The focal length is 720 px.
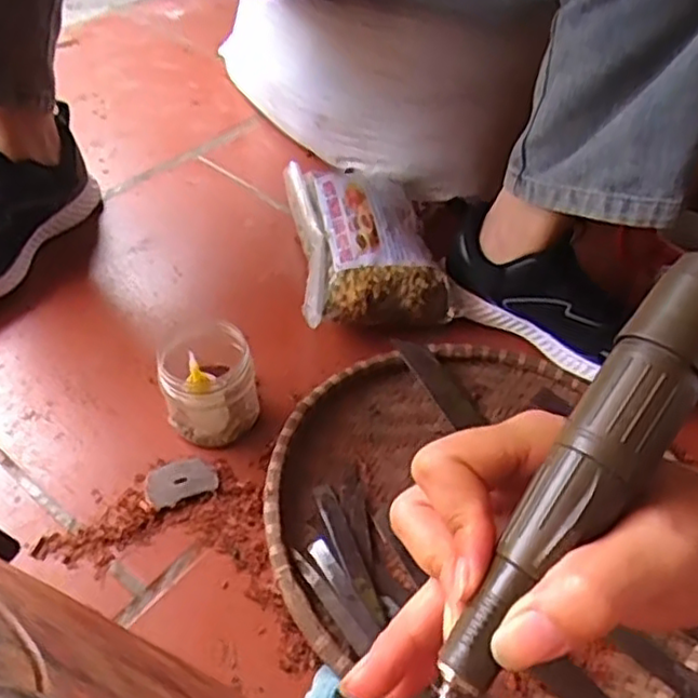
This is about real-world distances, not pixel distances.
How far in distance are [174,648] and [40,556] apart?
0.409 ft

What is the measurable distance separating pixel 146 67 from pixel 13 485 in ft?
2.31

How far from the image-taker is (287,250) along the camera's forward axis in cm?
78.8

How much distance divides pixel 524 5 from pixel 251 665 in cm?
56.7

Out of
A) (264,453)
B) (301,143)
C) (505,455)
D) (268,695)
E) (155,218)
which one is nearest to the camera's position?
(505,455)

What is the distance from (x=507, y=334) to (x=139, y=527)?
1.238ft

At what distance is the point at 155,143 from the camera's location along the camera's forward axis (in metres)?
0.99

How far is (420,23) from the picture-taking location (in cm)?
73.1

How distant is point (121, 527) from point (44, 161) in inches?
15.45

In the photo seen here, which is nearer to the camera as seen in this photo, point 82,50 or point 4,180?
point 4,180

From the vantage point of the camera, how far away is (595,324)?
2.058 ft

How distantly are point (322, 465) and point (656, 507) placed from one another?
1.306ft

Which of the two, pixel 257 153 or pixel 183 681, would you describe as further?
pixel 257 153

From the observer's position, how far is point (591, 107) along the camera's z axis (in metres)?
0.54

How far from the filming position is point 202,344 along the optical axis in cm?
64.0

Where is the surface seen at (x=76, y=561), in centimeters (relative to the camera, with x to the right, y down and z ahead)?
(-19.9, 15.5, 52.8)

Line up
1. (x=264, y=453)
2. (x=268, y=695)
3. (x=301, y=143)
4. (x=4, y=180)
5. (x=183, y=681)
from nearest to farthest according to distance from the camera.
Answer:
(x=183, y=681) < (x=268, y=695) < (x=264, y=453) < (x=4, y=180) < (x=301, y=143)

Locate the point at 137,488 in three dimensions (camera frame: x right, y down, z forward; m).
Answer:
(-0.167, 0.110, 0.570)

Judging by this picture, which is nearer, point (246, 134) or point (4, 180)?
point (4, 180)

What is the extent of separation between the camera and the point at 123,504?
56.1cm

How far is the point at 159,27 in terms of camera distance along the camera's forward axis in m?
1.12

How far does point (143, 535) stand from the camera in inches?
21.43

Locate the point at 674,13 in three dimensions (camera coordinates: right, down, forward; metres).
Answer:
(0.217, -0.223, 0.481)
